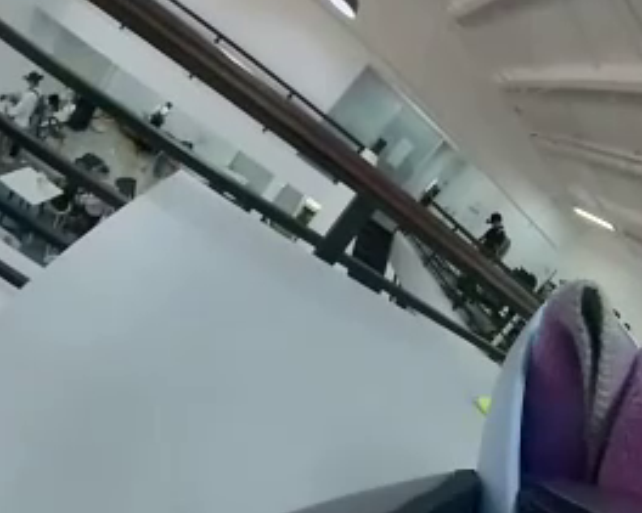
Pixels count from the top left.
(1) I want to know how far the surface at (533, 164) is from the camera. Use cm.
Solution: 642.4 cm.
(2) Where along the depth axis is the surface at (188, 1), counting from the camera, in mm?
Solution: 5767 mm.
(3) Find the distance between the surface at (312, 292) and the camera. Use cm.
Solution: 72.5 cm.
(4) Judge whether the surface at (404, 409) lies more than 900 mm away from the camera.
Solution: Nope.
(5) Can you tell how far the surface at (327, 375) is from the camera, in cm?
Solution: 52.0 cm.
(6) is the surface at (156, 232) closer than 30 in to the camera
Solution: Yep.
